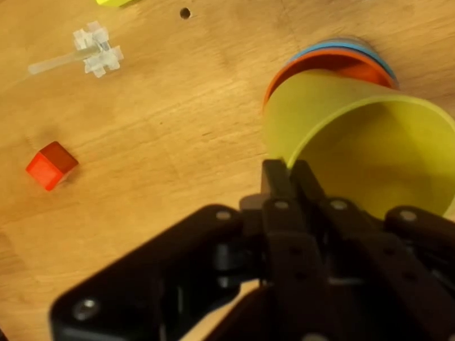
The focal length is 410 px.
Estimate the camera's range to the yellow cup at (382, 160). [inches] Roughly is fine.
It's roughly 9 inches from the lens.

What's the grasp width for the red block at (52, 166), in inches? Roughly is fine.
Maybe 2 inches.

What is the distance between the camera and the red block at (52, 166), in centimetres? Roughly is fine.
I'd say 44 centimetres.

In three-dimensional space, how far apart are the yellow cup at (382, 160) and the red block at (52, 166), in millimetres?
It's about 343 millimetres.

